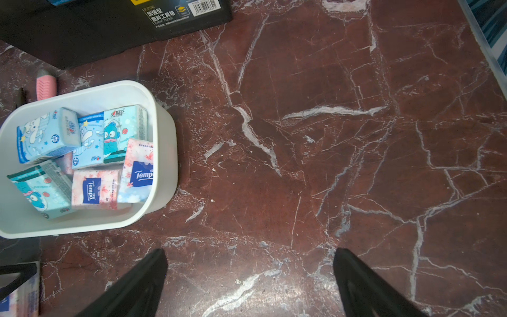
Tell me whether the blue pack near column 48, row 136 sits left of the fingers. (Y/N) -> Y.
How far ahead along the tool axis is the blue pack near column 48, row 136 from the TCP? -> 15.7cm.
